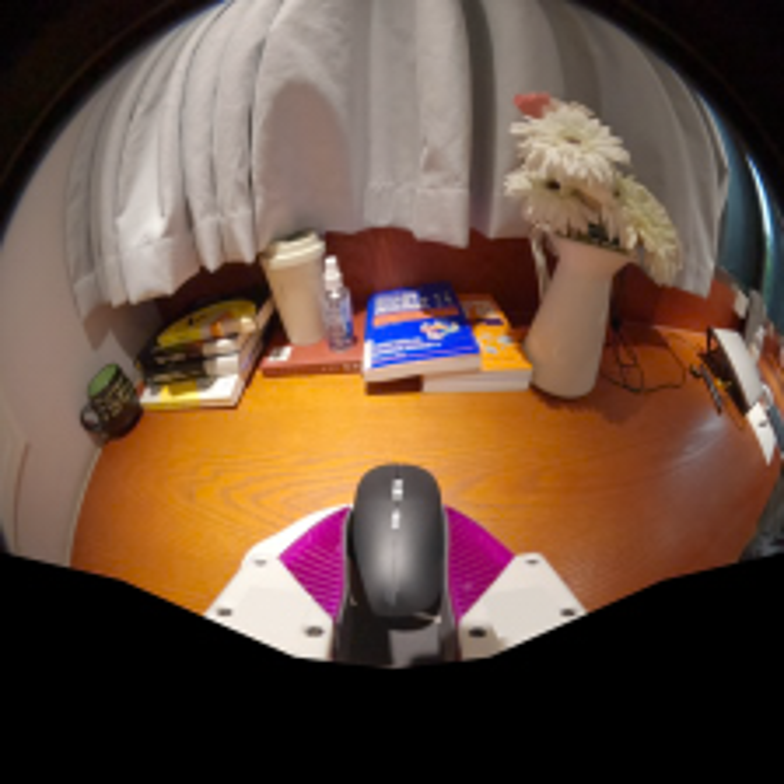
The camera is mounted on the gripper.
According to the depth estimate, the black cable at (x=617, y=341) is 487 millimetres from the camera.
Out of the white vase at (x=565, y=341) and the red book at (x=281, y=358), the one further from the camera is the red book.
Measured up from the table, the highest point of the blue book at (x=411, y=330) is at 61 millimetres.
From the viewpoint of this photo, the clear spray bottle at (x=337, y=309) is 391 millimetres away.
